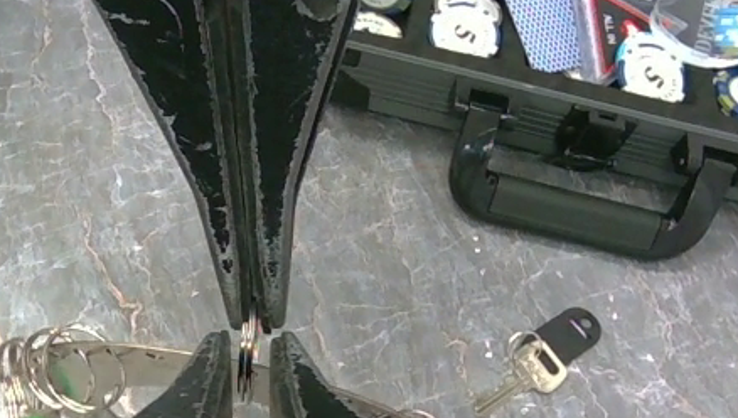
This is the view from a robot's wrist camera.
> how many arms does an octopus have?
an octopus has eight arms.
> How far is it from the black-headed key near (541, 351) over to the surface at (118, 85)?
10.9 inches
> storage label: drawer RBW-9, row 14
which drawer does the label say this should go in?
it should go in drawer RBW-9.
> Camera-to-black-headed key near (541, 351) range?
14.7 inches
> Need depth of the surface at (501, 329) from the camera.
14.9 inches
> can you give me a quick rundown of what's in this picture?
a black gripper is reaching down over a grey marbled surface, with its tips at some metal rings. an open dark case with poker chips and cards is at the top right, and a key with a black tag lies below it. more metal rings are bunched up at the bottom left.
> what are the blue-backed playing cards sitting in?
the open dark case
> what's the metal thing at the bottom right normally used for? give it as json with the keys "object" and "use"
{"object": "key", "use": "opening and closing locks"}
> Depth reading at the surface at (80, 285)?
13.5 inches
